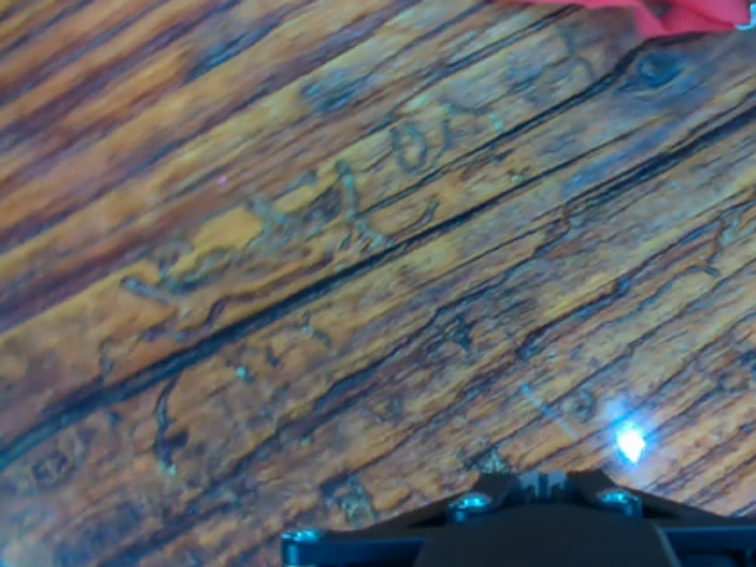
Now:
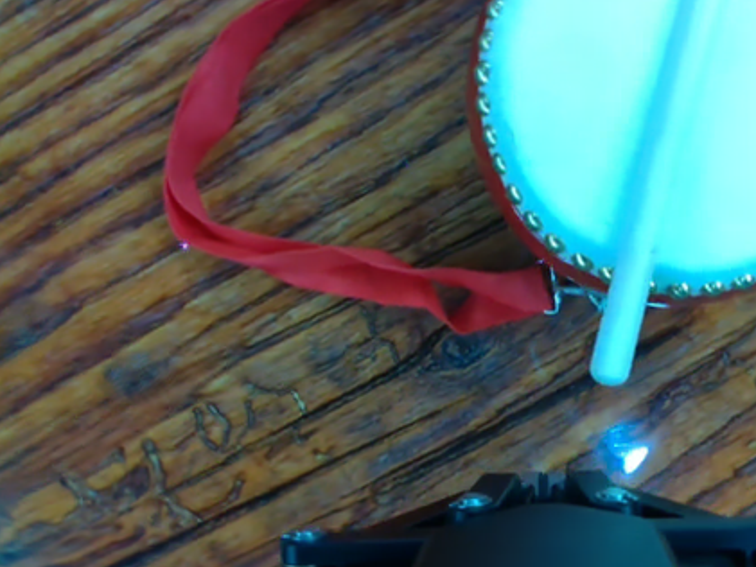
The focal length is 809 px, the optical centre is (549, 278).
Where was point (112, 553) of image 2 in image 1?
[299, 280]
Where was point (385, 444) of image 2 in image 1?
[578, 164]
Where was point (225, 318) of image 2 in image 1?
[424, 36]
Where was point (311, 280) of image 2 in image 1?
out of view
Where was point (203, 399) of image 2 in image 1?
[401, 118]
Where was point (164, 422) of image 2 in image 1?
[359, 142]
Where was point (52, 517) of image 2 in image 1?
[236, 243]
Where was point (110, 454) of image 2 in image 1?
[301, 176]
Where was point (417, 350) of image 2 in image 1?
[612, 71]
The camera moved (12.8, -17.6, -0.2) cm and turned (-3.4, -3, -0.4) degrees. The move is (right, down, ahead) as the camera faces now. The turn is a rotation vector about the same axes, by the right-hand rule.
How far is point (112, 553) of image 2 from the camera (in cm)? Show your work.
Match in image 1: (299, 280)
Lens distortion: small
Without the rotation = (299, 280) rotated by (3.4, 3, 0.4) degrees = (345, 231)
Disparity in y = 231 - 553 = -322 px
Pixels from centre = 231 - 278 = -47 px
Depth = (focal length · move down - pixels from centre · move ahead) / disparity = (809 · (-17.6) - (-47) · (-0.2)) / (-322) = (-14238.4 - 9.4) / (-322) = -14247.8 / (-322) = 44.2 cm
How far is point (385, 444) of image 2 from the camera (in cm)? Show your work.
Match in image 1: (578, 164)
Lens distortion: small
Without the rotation = (578, 164) rotated by (3.4, 3, 0.4) degrees = (622, 114)
Disparity in y = 114 - 444 = -330 px
Pixels from centre = 114 - 278 = -164 px
Depth = (focal length · move down - pixels from centre · move ahead) / disparity = (809 · (-17.6) - (-164) · (-0.2)) / (-330) = (-14238.4 - 32.8) / (-330) = -14271.2 / (-330) = 43.2 cm
